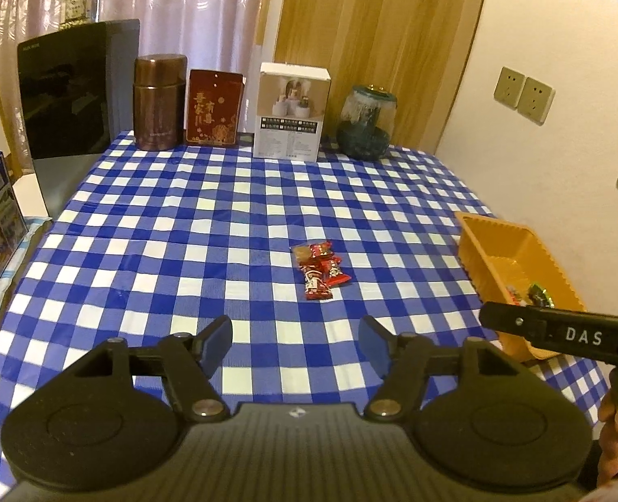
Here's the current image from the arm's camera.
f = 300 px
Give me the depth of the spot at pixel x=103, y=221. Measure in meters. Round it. Roughly 0.36 m
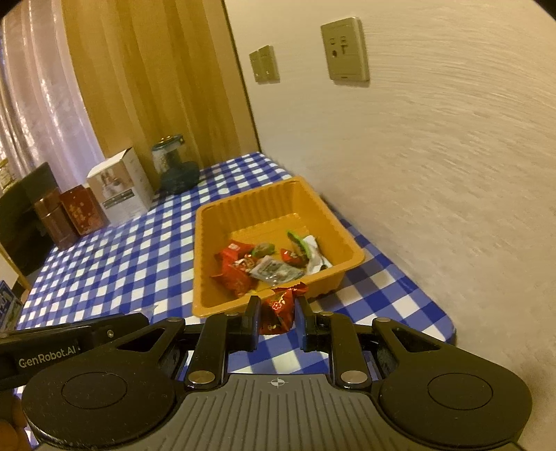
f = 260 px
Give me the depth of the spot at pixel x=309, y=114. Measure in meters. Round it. Roughly 0.43 m
